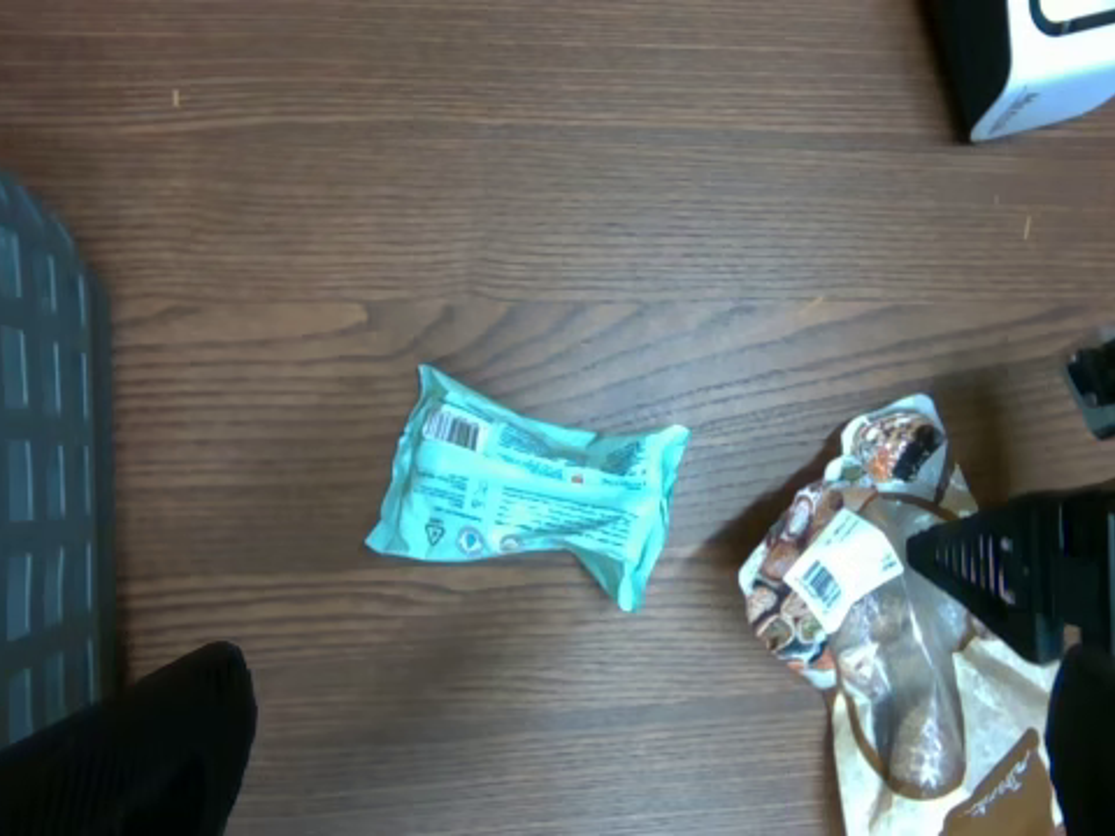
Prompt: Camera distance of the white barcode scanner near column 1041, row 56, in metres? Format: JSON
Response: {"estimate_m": 0.347}

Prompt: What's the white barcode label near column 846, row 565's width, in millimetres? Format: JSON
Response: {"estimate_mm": 48}

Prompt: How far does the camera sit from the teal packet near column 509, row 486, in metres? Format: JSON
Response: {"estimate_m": 0.321}

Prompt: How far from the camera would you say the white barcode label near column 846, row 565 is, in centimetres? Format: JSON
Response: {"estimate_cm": 35.9}

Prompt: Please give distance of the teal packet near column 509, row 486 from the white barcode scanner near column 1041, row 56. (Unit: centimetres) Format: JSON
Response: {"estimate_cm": 31.3}

